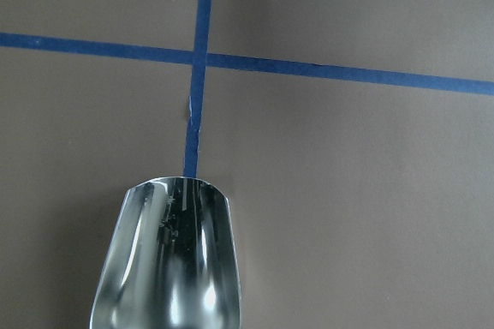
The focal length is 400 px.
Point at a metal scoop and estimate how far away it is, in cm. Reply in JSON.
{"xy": [168, 293], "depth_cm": 27.4}
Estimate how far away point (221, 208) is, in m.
0.290
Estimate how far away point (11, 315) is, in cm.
29.2
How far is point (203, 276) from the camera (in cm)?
27.9
